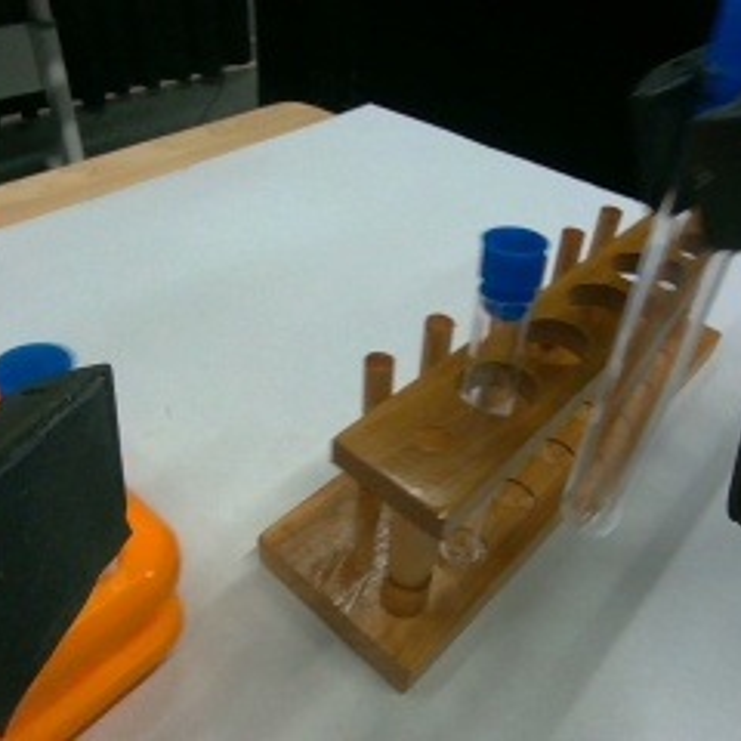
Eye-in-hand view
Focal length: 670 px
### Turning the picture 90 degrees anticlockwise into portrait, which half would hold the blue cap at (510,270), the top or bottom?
Top.

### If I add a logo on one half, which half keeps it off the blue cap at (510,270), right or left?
Left.

